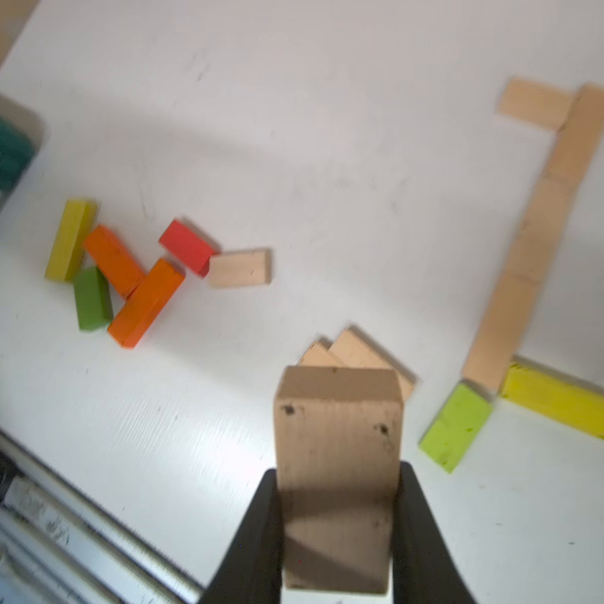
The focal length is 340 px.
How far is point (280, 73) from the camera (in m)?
0.389
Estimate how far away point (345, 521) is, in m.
0.084
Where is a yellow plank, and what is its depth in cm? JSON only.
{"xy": [567, 403], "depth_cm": 26.3}
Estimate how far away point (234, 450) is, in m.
0.312
